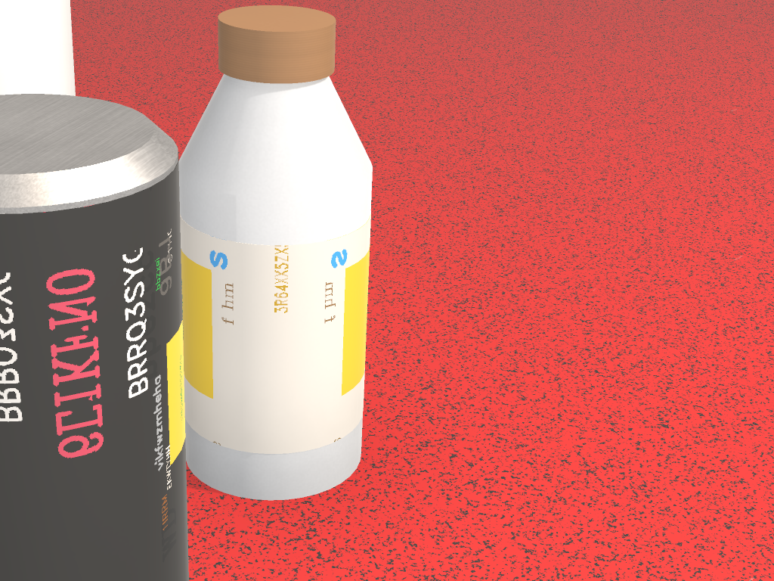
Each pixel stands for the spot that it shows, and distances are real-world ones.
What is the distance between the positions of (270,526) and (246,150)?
101 millimetres

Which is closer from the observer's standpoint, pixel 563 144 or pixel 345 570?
pixel 345 570

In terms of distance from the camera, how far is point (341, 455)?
0.368 m

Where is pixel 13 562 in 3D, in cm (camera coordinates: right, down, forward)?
(-6.5, 4.7, 22.7)

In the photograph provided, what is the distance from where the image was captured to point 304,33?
322mm

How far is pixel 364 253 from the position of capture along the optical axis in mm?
351

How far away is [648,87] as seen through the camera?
77.7 cm

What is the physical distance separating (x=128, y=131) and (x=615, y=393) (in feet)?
0.797

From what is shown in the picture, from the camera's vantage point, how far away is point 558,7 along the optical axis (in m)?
0.972

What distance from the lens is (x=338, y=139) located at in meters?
0.334

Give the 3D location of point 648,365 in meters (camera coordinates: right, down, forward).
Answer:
(0.089, 0.025, 0.447)

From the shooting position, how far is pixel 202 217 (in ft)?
1.099

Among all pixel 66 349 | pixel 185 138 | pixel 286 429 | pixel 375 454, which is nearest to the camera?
pixel 66 349

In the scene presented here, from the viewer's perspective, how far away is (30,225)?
7.97 inches

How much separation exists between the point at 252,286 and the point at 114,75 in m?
0.451

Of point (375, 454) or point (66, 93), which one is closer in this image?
point (375, 454)

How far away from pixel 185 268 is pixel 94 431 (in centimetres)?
13.1
